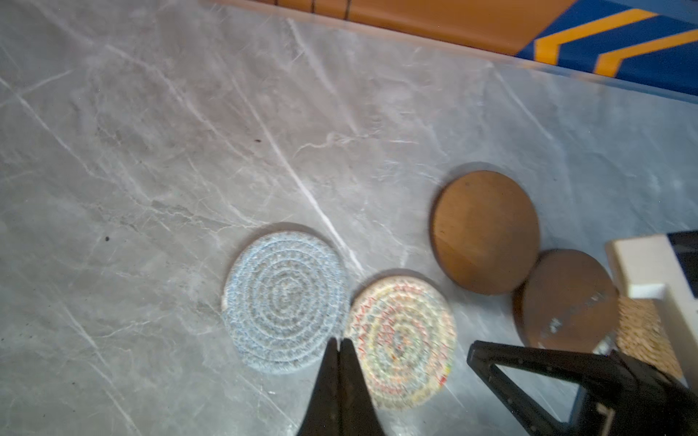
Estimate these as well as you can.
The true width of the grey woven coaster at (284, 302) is 102 mm.
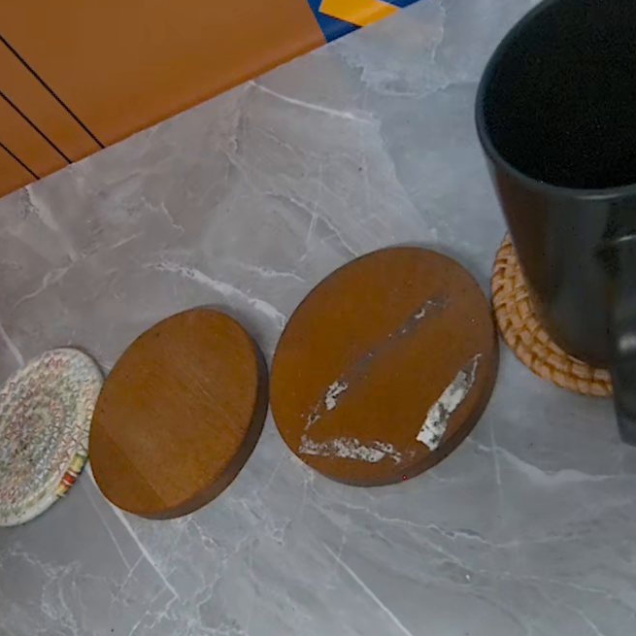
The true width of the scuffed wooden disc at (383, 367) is 108 mm.
